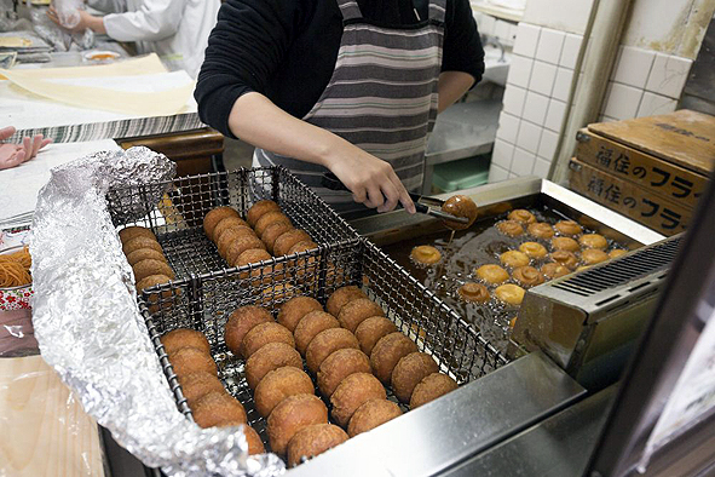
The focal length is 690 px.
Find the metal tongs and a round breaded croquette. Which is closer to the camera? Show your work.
Metal tongs: pixel (415, 197), depth ≈ 108.1 cm
Round breaded croquette: pixel (294, 419), depth ≈ 70.5 cm
Comparison: 70.5 < 108.1
Answer: round breaded croquette
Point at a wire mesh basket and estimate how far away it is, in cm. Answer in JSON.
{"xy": [318, 283], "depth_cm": 89.6}
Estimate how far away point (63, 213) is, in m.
0.838
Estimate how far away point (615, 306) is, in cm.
67.0
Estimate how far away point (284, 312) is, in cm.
86.1
